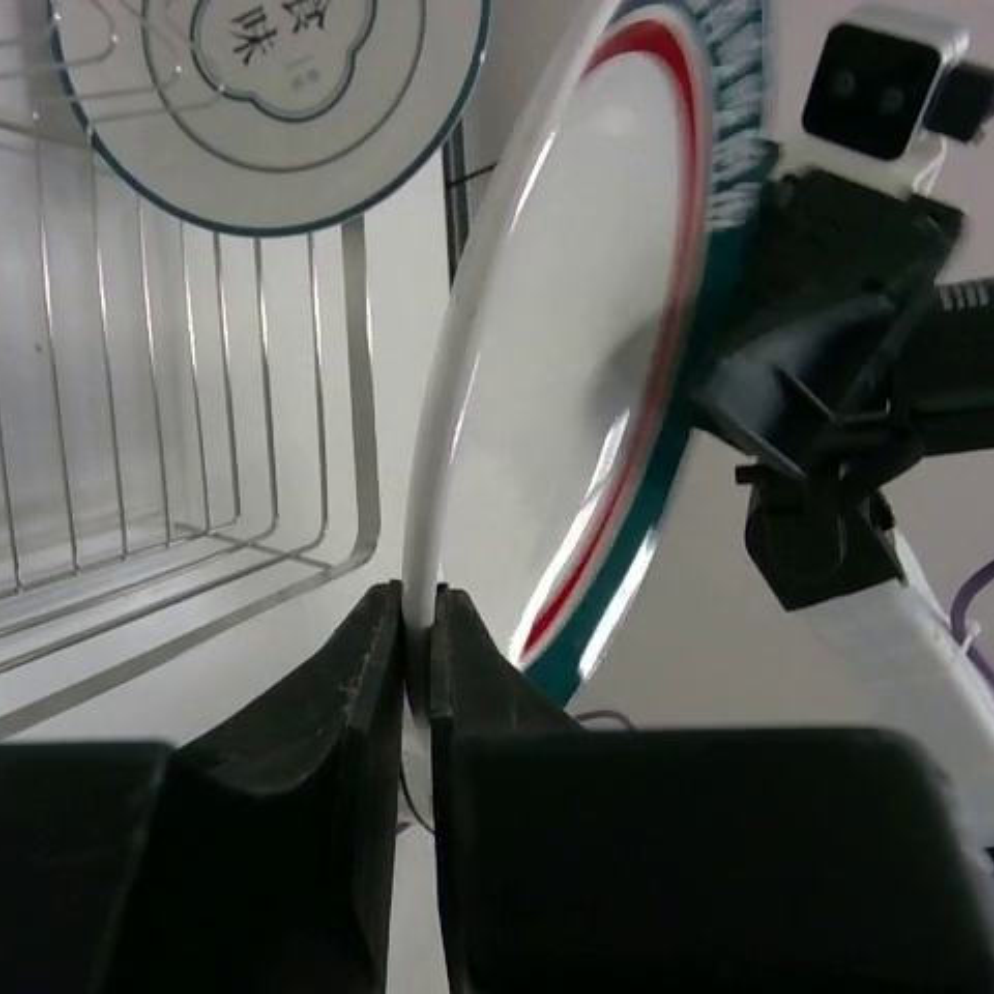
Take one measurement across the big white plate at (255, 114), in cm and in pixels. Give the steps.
True size ~ 17.3 cm
Opposite edges: (81, 118), (456, 118)
Size in pixels = 456 - 81 = 375 px
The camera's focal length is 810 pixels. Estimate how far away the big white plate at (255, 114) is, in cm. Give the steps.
Distance from the camera = focal length * true size / size in pixels = 810 * 17.3 / 375 = 37.4 cm
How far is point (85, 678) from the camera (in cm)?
40.2
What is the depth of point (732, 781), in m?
0.032
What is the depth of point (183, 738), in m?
0.470
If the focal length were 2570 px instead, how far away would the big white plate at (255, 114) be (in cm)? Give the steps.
Distance from the camera = focal length * true size / size in pixels = 2570 * 17.3 / 375 = 118.6 cm
